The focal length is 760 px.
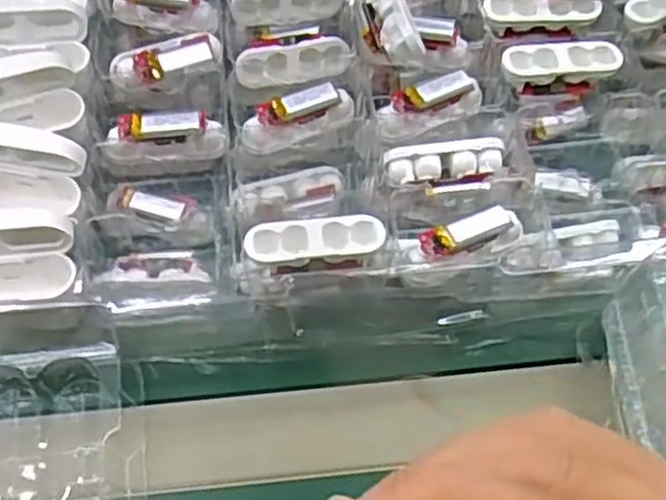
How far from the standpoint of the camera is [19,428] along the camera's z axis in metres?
0.348

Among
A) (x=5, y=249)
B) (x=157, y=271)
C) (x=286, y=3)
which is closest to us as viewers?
(x=5, y=249)

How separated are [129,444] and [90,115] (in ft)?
0.536

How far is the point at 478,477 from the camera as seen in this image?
0.150 meters

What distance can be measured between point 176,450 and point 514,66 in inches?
10.18

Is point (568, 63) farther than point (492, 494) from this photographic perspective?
Yes

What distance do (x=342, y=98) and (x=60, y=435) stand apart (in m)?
0.218

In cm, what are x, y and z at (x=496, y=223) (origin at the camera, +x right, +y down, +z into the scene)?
(7.5, -1.2, 35.2)

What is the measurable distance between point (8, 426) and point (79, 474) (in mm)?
42

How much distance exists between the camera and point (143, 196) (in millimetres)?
389

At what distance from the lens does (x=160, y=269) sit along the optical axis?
1.272ft

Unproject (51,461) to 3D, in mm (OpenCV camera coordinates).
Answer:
(-128, 96, 342)

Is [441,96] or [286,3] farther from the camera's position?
[286,3]

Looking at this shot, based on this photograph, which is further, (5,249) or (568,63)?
(568,63)

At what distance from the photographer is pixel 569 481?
0.478ft

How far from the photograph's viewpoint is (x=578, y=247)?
1.305ft

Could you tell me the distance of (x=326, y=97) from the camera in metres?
0.390

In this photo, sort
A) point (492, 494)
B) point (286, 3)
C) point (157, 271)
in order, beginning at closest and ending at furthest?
point (492, 494)
point (157, 271)
point (286, 3)

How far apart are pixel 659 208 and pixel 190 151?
0.238 meters

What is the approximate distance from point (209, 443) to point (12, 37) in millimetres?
235

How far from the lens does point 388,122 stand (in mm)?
397

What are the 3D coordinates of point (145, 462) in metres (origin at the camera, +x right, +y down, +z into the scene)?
(-0.086, 0.097, 0.346)

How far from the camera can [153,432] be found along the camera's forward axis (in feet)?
1.159
